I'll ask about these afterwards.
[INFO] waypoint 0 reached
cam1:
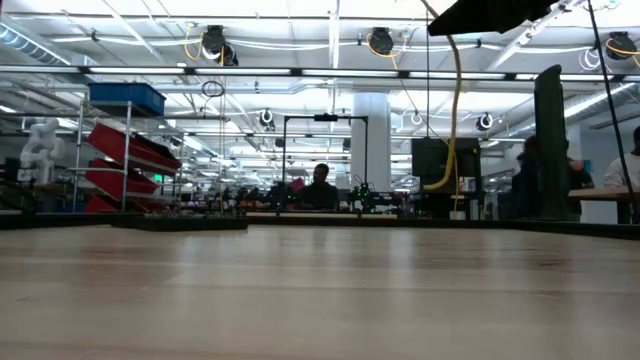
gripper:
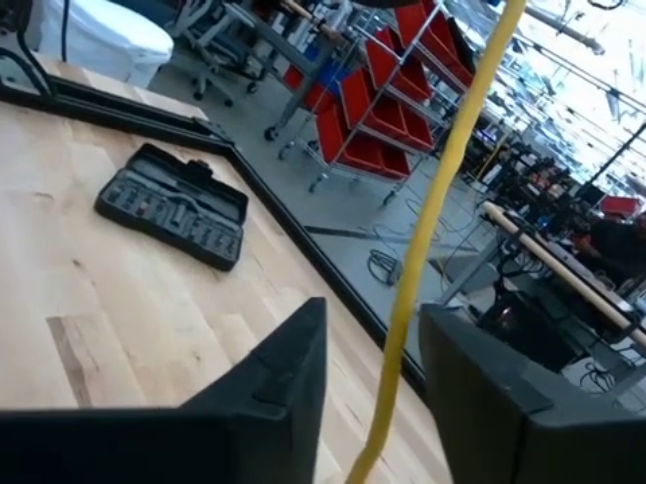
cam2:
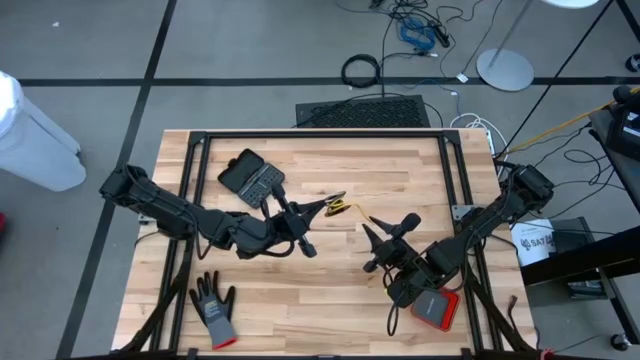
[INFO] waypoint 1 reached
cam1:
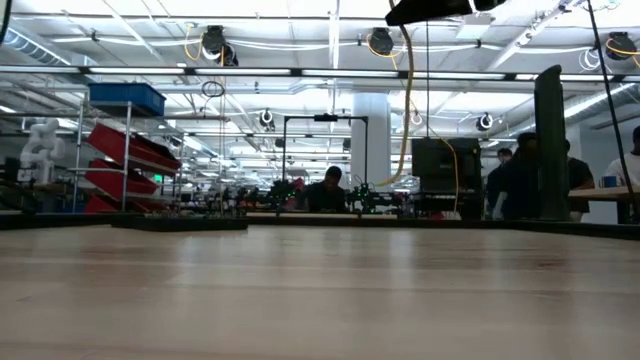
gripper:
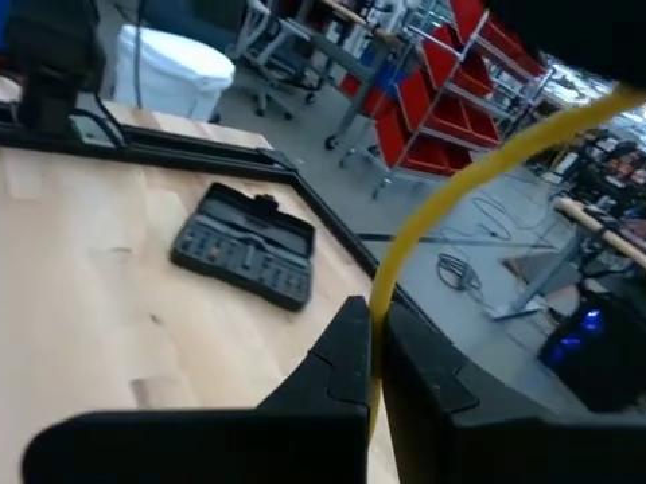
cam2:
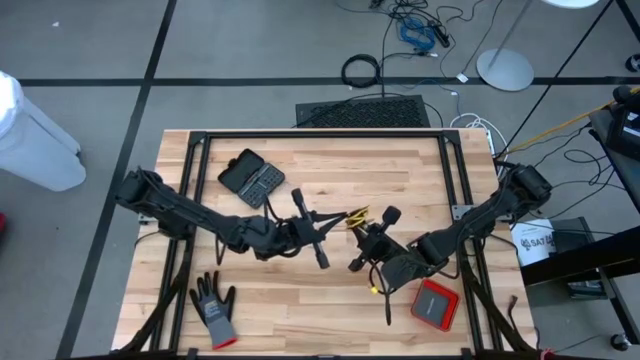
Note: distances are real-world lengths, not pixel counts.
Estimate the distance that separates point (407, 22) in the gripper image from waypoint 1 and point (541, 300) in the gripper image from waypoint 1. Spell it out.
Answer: Two hundred twenty-one centimetres
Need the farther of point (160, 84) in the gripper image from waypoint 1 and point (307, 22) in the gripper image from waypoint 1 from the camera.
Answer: Point (307, 22) in the gripper image from waypoint 1
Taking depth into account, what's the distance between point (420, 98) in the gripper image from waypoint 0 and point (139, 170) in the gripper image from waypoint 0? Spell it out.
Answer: Three hundred three centimetres
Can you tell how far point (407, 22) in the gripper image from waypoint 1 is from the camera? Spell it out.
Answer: Three hundred eleven centimetres
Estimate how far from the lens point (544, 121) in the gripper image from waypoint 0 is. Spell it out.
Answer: Four hundred thirty centimetres
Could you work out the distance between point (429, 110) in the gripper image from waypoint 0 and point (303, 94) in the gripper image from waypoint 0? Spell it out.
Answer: One hundred one centimetres
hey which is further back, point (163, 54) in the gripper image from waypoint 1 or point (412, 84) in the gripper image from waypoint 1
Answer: Point (412, 84) in the gripper image from waypoint 1
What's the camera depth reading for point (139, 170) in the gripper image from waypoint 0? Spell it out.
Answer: Fifty-three centimetres
